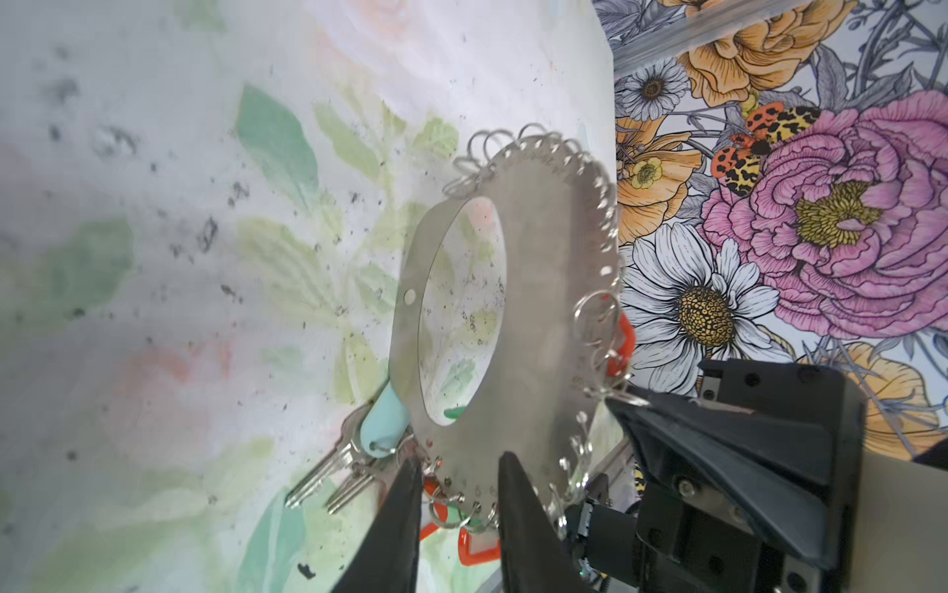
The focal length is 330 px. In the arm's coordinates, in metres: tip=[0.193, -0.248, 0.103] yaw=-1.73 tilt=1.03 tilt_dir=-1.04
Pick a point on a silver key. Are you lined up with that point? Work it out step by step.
Silver key: at (347, 453)
Spot straight below the gripper: (294, 420)
Offset right in the image ≈ 0.029 m
Offset up in the image ≈ -0.022 m
Image right, in the arm's axes = (cos(yaw), sin(yaw)) = (cos(-1.73), sin(-1.73)) = (-0.159, -0.987)
Image up, in the arm's axes = (-sin(yaw), cos(yaw)) = (0.987, -0.159)
Move = offset right · image right + offset up · image up = 0.029 · (-0.159, -0.987) + (-0.022) · (0.987, -0.159) = (-0.026, -0.025) m
New position = tip + move = (0.193, -0.248) + (-0.026, -0.025) = (0.167, -0.273) m
Distance to move = √((-0.026)² + (-0.025)²) = 0.036 m
Lined up (within 0.02 m)? 0.036 ≥ 0.02, so no
